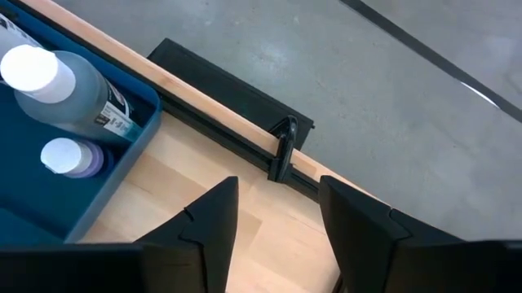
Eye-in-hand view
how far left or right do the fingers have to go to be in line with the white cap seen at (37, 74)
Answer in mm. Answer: 131 left
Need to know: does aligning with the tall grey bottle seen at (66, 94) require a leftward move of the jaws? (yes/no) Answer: yes
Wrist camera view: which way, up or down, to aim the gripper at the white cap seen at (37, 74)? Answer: up
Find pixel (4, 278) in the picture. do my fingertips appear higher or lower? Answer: higher
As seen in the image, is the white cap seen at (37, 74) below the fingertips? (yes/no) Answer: no
